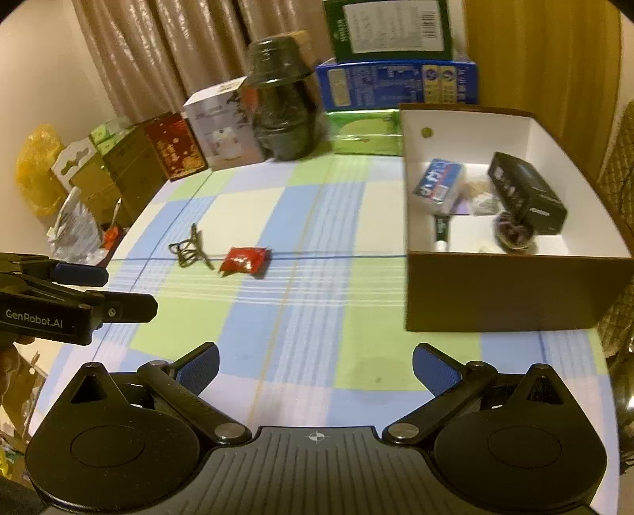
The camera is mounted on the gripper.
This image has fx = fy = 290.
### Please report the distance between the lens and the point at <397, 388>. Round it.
around 26 cm

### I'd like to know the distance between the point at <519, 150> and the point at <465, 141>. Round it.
around 11 cm

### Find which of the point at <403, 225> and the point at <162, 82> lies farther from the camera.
the point at <162, 82>

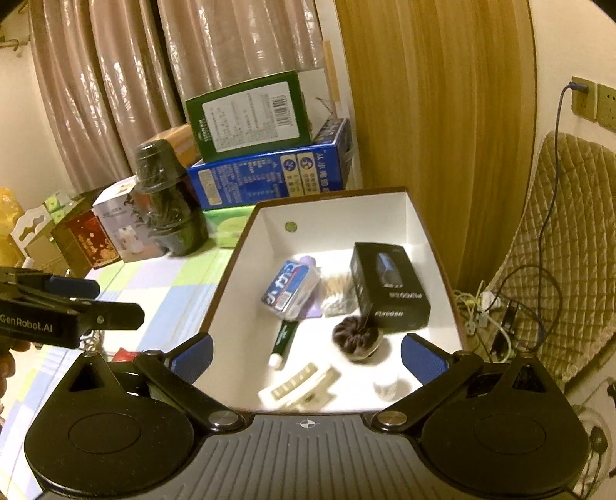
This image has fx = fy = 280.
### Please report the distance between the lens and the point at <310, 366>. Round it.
around 32 cm

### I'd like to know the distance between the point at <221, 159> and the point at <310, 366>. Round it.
around 37 cm

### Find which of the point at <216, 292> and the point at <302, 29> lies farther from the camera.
the point at <302, 29>

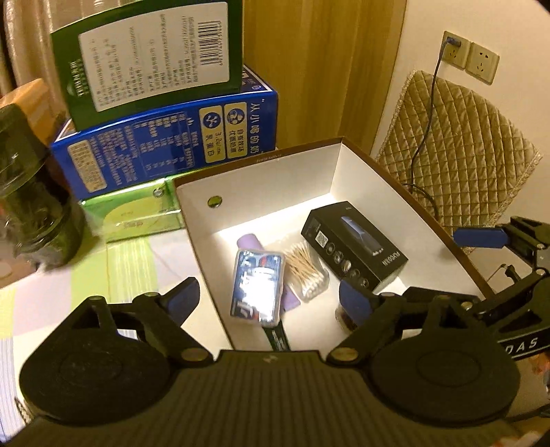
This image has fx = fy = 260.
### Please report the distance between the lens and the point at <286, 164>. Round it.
around 34 cm

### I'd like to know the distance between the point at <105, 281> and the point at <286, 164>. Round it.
around 31 cm

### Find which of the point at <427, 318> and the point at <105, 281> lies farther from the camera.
the point at <105, 281>

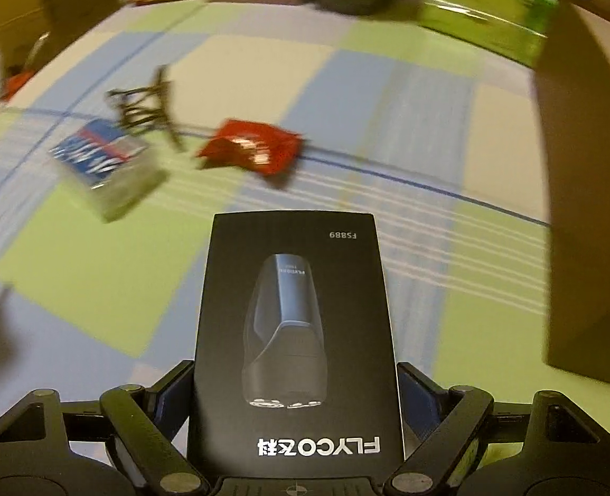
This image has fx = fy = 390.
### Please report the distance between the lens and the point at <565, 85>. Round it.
around 25 cm

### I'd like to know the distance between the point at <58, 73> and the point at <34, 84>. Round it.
around 4 cm

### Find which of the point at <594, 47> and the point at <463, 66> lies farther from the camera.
the point at <463, 66>

